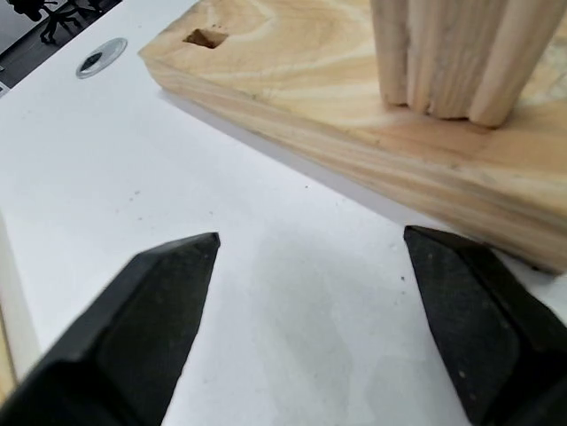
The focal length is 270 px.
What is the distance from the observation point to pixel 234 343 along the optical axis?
10.5 centimetres

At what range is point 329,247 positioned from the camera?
11.3 cm

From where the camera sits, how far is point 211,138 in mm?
165

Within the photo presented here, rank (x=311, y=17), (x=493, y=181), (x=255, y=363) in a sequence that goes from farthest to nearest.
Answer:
1. (x=311, y=17)
2. (x=255, y=363)
3. (x=493, y=181)

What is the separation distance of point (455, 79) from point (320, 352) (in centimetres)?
9.5

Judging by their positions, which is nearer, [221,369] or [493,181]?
[493,181]

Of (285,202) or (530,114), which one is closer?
(530,114)

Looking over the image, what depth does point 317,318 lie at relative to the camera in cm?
10.1

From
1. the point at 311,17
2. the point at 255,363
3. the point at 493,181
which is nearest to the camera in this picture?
the point at 493,181

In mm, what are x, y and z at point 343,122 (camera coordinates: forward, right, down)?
(98, 19, -37)

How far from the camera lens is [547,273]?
0.085m

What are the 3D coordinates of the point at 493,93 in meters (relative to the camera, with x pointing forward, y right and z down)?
(0.071, 0.054, -0.035)

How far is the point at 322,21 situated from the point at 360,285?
0.129 metres

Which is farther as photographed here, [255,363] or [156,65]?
[156,65]

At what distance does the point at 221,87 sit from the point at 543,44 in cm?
12.5

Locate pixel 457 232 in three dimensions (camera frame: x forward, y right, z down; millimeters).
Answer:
(101, 63, 3)

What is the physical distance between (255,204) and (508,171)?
0.097 meters

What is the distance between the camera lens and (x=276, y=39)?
13.8 centimetres

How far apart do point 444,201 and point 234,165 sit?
10.5cm

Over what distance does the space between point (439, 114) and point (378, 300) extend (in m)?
0.065

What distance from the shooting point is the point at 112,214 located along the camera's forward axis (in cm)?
15.9

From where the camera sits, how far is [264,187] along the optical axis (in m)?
0.137

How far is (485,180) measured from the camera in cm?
7.3
